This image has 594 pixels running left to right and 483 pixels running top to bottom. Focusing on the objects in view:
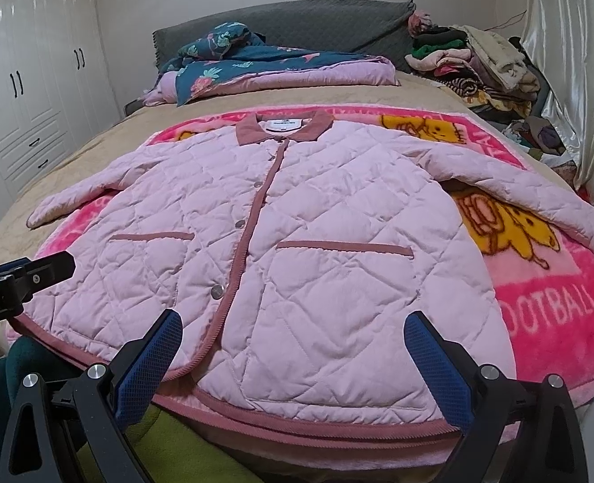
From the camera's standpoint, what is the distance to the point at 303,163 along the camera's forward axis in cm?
44.9

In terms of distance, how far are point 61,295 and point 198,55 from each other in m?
1.660

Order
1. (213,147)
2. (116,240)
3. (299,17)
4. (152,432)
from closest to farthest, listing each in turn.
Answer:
(152,432)
(116,240)
(213,147)
(299,17)

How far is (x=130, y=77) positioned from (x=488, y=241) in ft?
10.036

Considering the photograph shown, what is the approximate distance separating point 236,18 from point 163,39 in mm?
674

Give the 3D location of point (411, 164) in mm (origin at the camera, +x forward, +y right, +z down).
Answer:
(402, 184, -124)

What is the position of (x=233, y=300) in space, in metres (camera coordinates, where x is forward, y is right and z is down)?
(0.246, -0.059, 0.055)

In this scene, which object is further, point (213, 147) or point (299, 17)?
point (299, 17)

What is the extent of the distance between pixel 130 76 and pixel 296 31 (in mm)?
1718

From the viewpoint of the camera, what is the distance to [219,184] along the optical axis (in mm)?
414

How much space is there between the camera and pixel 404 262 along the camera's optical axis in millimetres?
258

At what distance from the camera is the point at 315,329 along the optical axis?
21.5 cm

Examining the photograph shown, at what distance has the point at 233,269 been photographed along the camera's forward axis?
273 millimetres

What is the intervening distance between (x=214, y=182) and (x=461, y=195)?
39.7cm

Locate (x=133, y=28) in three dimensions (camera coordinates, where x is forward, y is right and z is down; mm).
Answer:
(1663, -1564, -2033)

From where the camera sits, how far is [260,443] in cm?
18.9

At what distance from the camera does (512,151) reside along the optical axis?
51.1 cm

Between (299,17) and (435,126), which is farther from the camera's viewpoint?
(299,17)

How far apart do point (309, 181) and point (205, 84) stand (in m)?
1.251

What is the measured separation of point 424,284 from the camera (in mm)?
237

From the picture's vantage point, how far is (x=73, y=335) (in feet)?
0.675

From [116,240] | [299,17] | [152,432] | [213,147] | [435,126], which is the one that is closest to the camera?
[152,432]

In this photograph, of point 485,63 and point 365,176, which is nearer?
point 365,176
